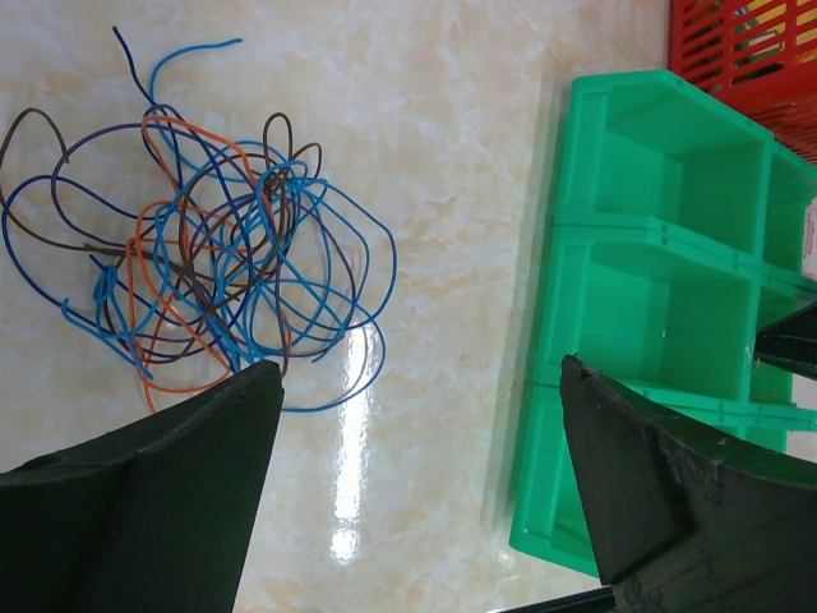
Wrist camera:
1. So is the red basket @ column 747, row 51 left of the fingers, or right of them?
right
2. From where this photo was taken, how far away is the red basket, in cm?
41.2cm
